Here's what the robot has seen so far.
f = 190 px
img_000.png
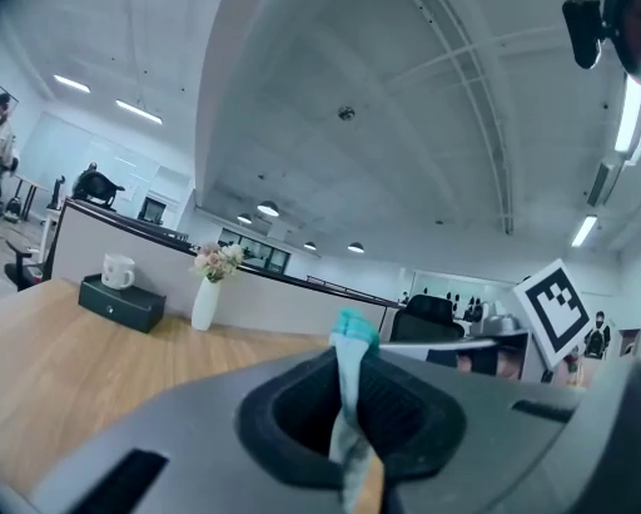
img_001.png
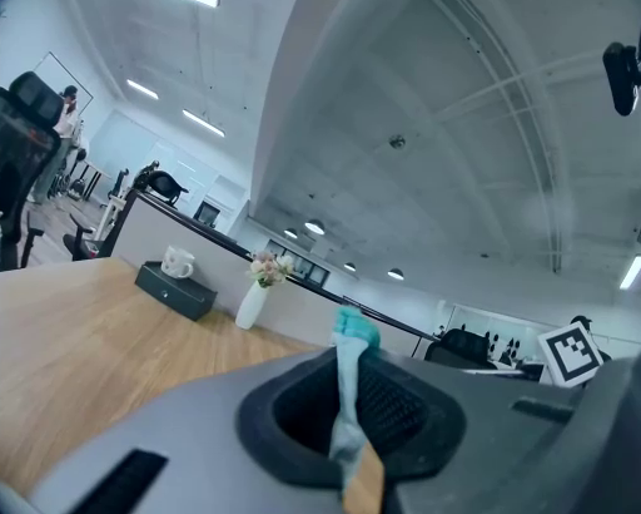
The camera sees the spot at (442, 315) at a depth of 5.68 metres.
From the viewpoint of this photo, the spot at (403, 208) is 4.09 metres away.
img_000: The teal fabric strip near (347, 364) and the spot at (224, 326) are 0.75 metres apart.
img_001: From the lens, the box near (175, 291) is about 0.50 metres away.
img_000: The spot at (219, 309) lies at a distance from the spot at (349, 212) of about 5.43 metres.
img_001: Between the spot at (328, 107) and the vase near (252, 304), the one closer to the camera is the vase near (252, 304).
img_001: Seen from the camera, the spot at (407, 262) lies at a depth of 5.88 metres.
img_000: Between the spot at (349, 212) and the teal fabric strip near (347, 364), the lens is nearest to the teal fabric strip near (347, 364).
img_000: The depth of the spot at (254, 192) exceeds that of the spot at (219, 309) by 5.15 metres.
